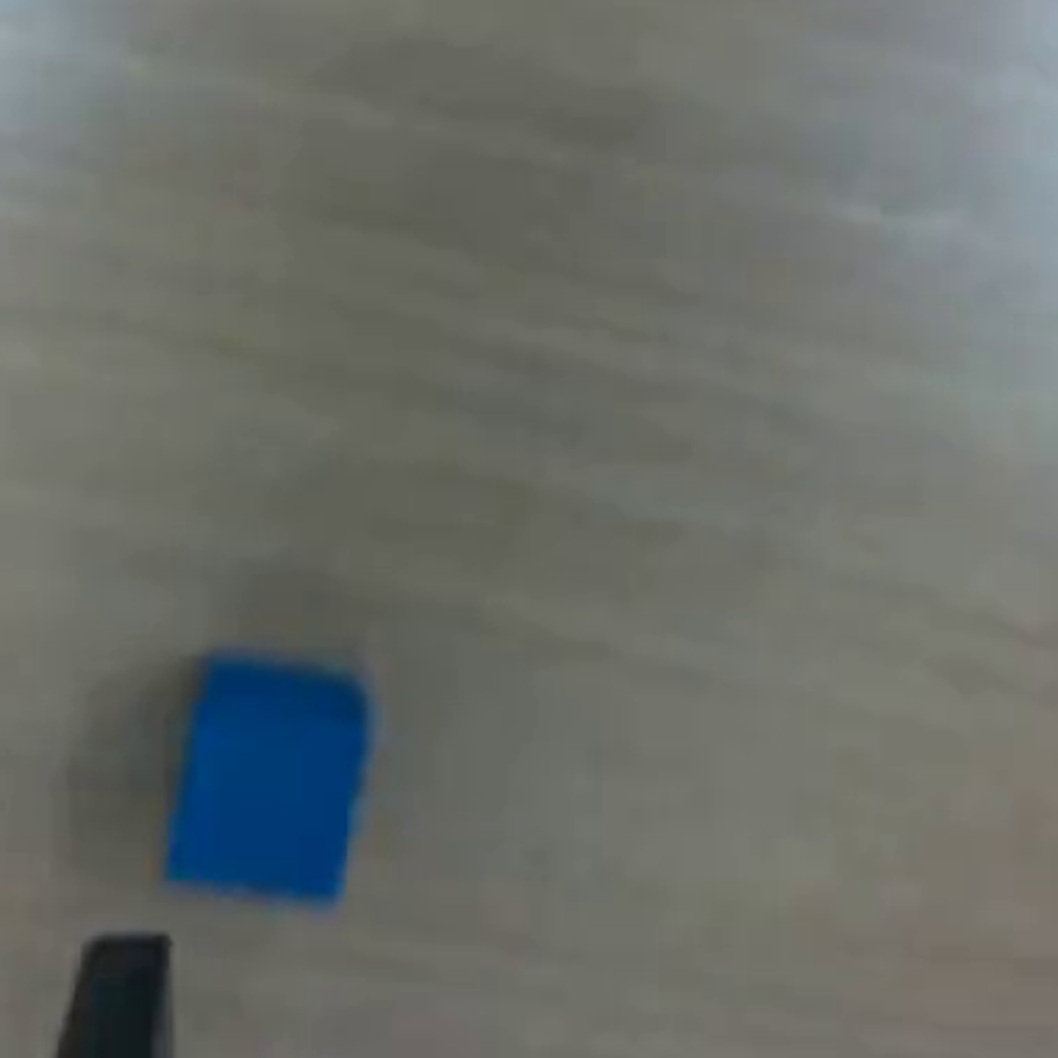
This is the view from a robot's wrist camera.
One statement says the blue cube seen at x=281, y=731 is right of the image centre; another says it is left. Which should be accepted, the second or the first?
The second

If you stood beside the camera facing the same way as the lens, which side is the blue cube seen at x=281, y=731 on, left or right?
Left

